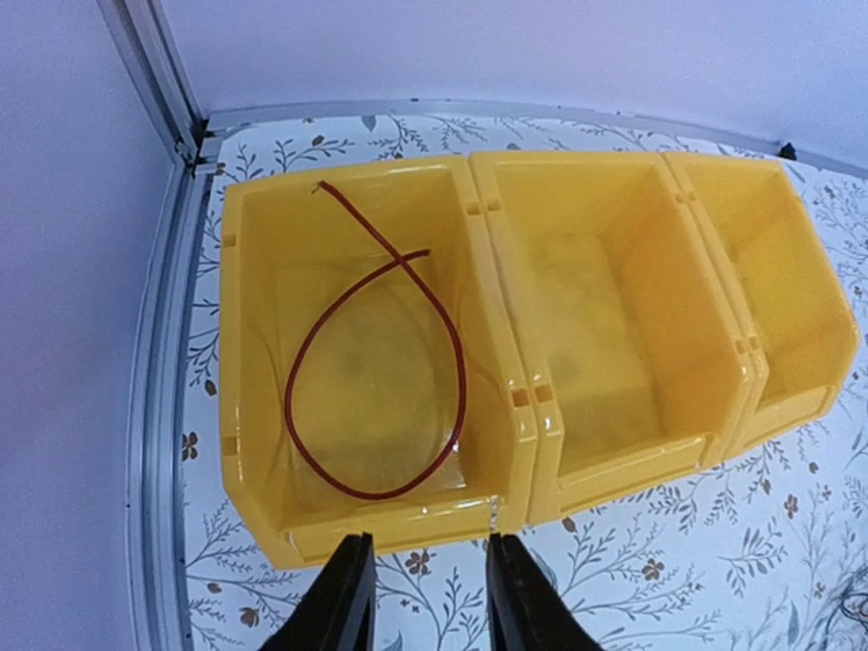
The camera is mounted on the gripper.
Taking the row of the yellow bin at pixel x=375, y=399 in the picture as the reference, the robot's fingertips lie below it.
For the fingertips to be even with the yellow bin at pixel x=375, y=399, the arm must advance 0.14 metres.
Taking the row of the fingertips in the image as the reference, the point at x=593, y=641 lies below it.
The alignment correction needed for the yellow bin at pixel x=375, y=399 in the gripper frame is 0.03 metres left and 0.06 metres down.
